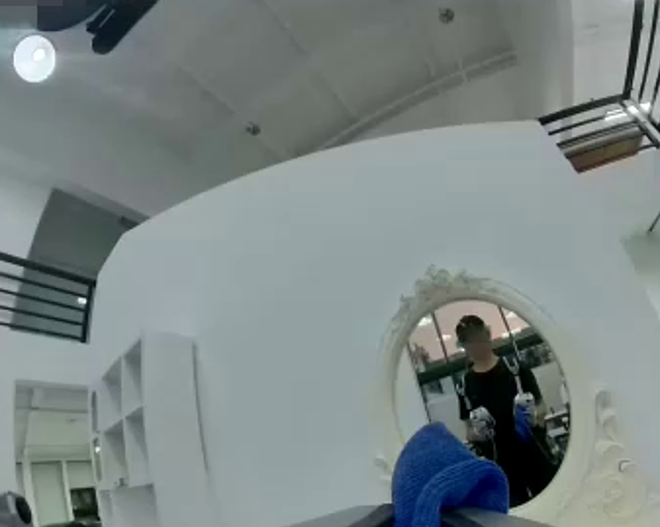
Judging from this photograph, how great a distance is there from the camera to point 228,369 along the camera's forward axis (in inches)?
48.69

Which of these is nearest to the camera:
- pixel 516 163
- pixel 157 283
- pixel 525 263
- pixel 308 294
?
pixel 525 263

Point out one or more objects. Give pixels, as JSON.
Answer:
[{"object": "mirror", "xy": [484, 381]}]

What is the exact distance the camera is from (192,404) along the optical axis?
1276 millimetres

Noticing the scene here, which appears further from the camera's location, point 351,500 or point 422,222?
point 422,222

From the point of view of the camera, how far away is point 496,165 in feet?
2.85

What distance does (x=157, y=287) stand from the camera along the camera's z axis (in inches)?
78.78

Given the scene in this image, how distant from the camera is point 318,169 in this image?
138.7 cm

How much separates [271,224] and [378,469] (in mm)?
1113

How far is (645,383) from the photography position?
1.244 feet

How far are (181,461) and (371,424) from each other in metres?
0.92

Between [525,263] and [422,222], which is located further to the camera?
[422,222]

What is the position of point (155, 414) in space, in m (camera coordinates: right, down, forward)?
(-0.779, 0.577, 1.130)

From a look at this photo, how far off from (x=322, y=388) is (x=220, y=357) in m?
0.61

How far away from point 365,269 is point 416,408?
1.548 feet

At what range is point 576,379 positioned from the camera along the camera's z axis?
462mm

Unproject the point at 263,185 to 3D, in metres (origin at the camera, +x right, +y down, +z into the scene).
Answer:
(-0.345, -0.406, 1.623)

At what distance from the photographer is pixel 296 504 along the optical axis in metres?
0.79
